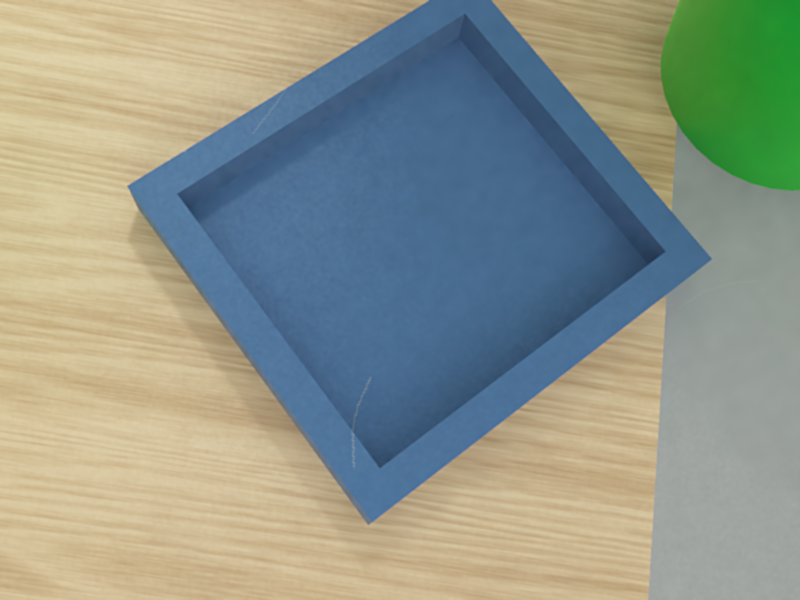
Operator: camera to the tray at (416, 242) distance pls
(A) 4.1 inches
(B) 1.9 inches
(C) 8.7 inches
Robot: (C)
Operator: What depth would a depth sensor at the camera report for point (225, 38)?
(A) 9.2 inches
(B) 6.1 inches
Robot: (A)
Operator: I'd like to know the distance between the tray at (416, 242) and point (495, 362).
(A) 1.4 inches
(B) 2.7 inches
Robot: (A)
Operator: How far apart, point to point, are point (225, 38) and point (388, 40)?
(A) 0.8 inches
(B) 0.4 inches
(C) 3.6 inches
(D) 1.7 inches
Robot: (D)
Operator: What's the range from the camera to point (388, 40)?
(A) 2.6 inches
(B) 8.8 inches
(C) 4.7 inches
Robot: (B)
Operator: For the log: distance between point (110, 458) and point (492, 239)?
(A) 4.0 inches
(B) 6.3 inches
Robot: (A)
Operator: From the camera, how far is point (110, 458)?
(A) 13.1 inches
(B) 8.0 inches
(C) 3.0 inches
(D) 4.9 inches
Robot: (B)
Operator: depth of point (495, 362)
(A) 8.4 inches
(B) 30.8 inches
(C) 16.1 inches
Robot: (A)
